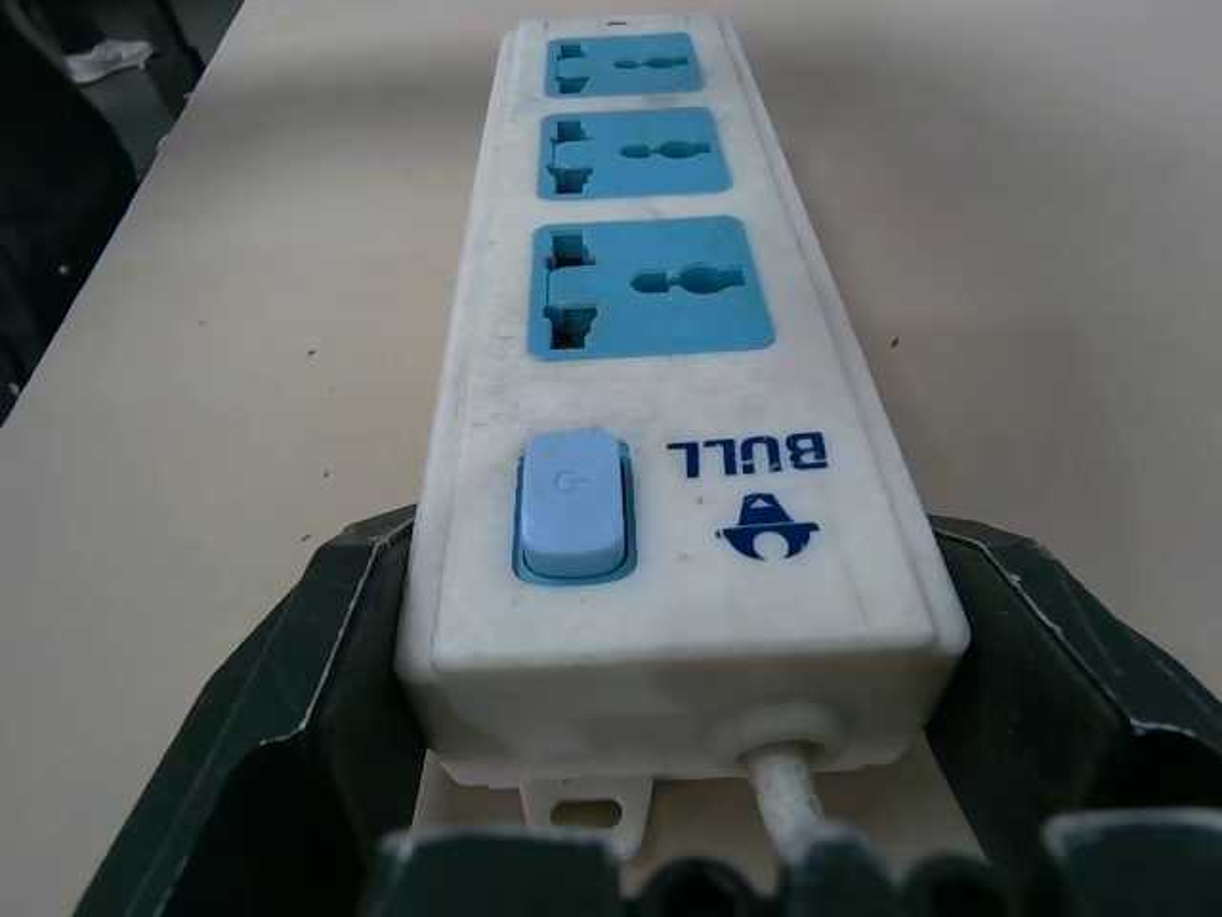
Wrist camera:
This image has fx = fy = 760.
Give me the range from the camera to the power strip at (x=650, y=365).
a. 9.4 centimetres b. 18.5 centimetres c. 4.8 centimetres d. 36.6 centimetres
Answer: a
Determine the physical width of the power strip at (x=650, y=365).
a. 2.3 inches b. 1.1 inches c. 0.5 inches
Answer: a
